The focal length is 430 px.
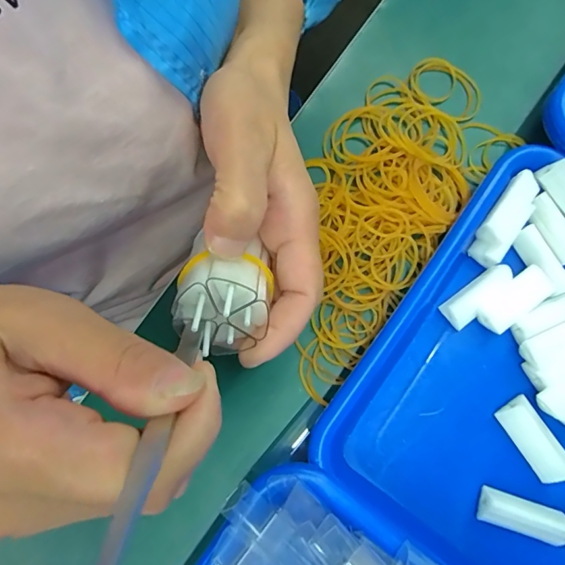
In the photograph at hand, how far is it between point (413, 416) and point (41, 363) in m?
0.199

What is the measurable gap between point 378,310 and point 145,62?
180 millimetres

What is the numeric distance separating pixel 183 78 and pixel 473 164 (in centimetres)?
19.8

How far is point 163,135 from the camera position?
212mm

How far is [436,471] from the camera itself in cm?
24.0

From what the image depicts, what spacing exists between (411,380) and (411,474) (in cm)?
5.3

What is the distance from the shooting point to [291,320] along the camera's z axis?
182mm

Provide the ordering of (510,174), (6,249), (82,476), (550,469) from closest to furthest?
(82,476)
(6,249)
(550,469)
(510,174)

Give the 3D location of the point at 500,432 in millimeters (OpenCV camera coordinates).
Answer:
(126, 87, 242)

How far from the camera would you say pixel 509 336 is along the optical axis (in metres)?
0.255

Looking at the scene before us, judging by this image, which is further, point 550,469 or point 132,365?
point 550,469

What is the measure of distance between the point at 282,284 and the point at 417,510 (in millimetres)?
153

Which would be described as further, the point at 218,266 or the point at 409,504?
the point at 409,504

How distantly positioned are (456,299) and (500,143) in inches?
4.89

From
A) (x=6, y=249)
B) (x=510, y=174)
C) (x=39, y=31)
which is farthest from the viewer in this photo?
(x=510, y=174)

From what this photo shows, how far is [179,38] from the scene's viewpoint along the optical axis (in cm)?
18.5

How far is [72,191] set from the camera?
0.205 meters

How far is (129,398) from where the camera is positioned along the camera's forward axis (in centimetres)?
12.0

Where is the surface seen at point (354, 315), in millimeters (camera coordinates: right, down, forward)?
(44, 20, 259)

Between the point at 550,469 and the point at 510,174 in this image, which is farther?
the point at 510,174

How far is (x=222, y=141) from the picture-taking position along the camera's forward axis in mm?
171

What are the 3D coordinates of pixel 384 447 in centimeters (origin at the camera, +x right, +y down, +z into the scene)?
(5.9, 9.6, 24.5)

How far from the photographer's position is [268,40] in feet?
0.717
